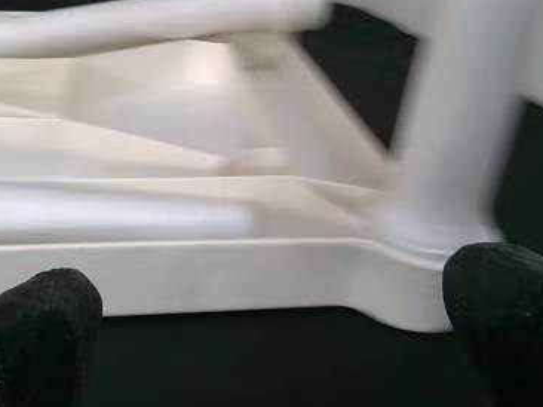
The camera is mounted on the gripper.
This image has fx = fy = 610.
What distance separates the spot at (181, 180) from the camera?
Roughly 0.261 m from the viewpoint.
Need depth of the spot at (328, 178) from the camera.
Roughly 0.340 m.
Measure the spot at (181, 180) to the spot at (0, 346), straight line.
Straight line: 0.192 m.
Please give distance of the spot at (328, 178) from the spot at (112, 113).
About 0.141 m, straight-line.
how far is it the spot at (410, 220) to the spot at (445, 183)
Roughly 0.020 m.
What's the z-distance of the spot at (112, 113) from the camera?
0.376 m from the camera.
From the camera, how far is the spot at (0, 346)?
Looks like 0.071 m.
